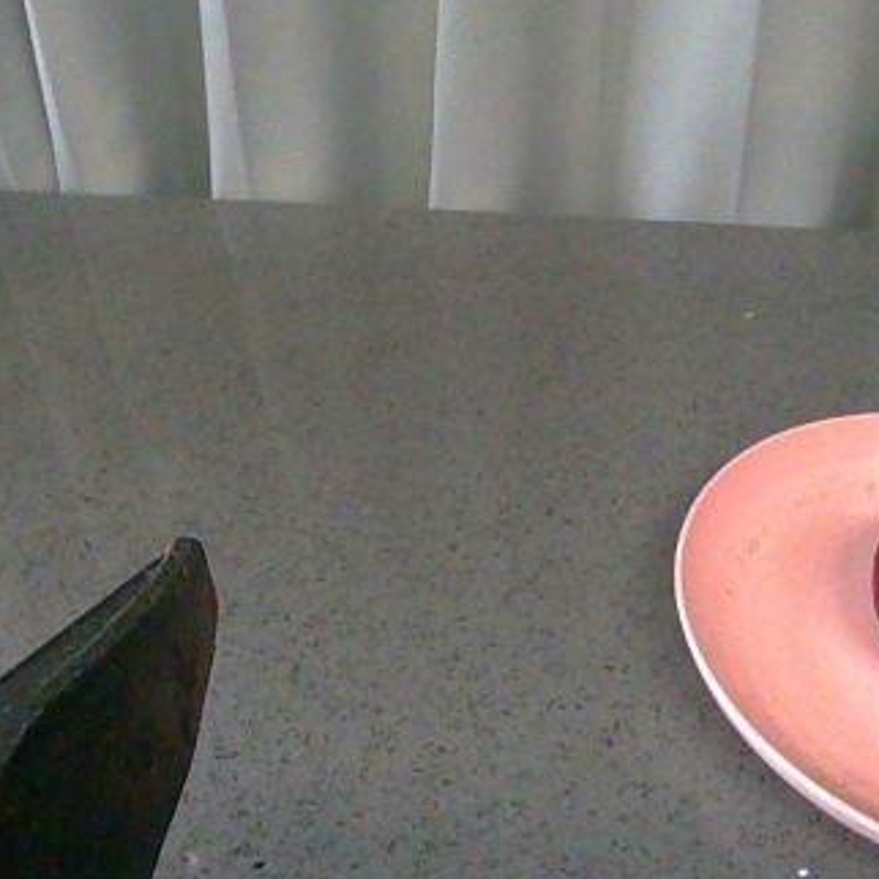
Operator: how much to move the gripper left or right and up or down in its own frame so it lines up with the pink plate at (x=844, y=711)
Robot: Right by 9.7 centimeters / down by 22.7 centimeters.
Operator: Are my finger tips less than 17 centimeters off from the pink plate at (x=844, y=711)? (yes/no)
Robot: No.
